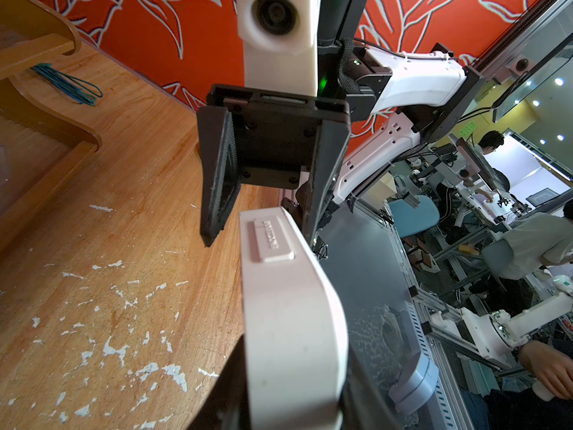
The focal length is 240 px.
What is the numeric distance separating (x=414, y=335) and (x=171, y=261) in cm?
62.2

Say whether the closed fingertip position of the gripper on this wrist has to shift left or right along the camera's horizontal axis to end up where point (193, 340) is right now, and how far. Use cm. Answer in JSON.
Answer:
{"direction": "left", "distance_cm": 12.8}

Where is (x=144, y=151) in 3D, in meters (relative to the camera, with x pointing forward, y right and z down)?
(0.472, -0.275, -0.116)

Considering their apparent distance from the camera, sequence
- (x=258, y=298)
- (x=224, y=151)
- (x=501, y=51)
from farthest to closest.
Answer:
1. (x=501, y=51)
2. (x=224, y=151)
3. (x=258, y=298)

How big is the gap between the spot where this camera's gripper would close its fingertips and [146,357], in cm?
28.3

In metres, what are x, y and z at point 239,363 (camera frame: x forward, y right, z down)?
(0.069, -0.013, 0.039)

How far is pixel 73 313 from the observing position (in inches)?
11.01

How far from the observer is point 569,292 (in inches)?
25.83

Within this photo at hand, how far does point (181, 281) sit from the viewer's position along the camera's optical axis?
36.9 centimetres

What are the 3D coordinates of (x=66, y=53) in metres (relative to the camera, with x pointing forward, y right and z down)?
(0.299, -0.273, -0.188)

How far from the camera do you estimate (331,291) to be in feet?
0.23

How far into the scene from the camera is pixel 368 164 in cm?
44.6

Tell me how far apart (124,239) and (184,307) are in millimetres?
129

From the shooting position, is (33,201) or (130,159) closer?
(33,201)

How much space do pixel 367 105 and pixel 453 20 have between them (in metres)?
0.55

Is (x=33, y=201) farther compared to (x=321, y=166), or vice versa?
(x=33, y=201)

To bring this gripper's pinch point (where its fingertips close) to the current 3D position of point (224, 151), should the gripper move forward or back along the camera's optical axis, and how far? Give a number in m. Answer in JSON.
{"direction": "forward", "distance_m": 0.048}

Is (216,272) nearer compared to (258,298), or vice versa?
(258,298)

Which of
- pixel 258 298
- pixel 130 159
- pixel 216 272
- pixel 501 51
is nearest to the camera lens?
pixel 258 298

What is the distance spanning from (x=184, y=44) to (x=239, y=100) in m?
0.63

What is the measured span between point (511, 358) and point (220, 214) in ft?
3.58

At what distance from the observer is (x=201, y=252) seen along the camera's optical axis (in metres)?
0.42

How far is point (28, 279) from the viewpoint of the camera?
27.4cm

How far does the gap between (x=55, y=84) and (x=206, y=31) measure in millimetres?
353

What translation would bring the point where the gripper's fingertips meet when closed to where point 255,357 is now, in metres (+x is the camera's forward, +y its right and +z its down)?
(-0.036, -0.009, -0.015)

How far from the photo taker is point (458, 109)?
0.38 meters

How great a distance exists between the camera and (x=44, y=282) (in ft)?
0.92
